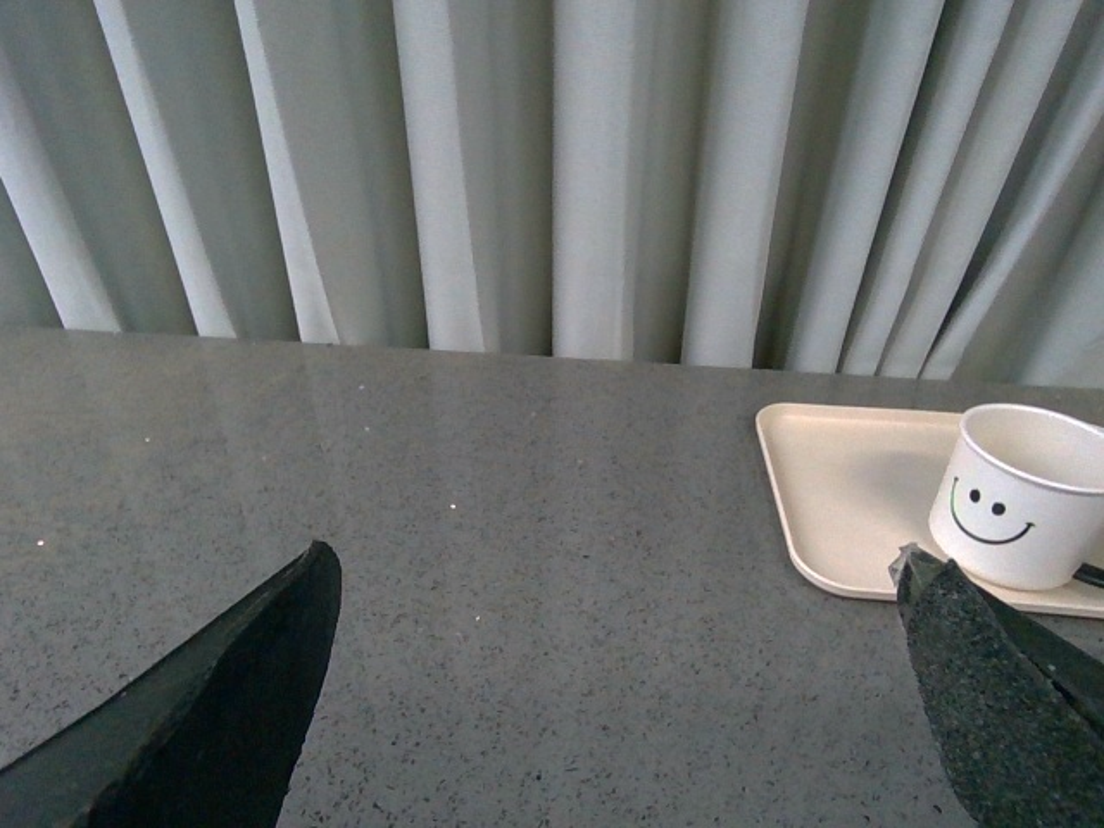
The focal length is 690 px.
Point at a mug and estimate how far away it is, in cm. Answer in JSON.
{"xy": [1022, 502], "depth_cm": 38.7}
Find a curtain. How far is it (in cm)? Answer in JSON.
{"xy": [568, 175], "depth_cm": 59.4}
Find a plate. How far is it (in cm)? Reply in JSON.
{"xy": [844, 490], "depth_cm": 51.0}
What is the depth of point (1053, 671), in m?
0.073
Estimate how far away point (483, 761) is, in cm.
32.3
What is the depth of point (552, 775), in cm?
31.7
